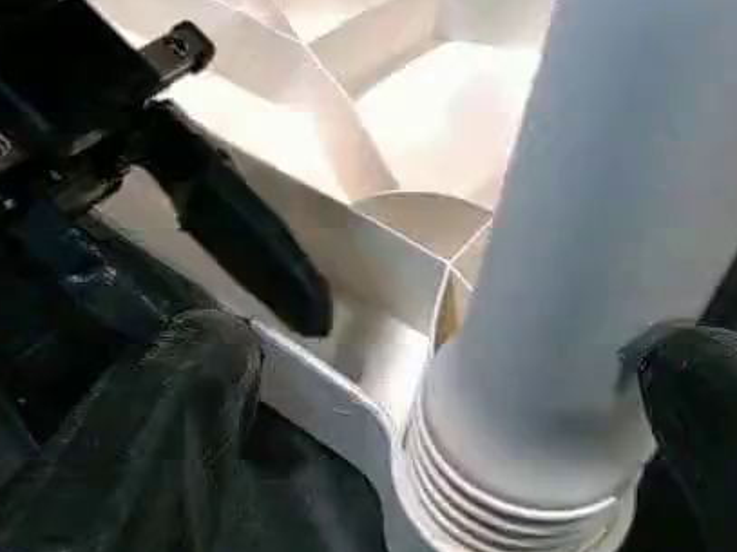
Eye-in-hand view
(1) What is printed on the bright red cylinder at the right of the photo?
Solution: The cylinder is pale grey, not red.
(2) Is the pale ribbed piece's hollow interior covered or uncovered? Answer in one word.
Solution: Uncovered
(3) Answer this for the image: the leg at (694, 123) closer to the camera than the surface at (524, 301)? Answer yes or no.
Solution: Yes
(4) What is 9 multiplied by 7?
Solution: 63
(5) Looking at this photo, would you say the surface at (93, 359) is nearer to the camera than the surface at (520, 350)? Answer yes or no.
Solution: No
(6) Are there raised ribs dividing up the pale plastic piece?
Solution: Yes, thin raised ribs split it into sections.
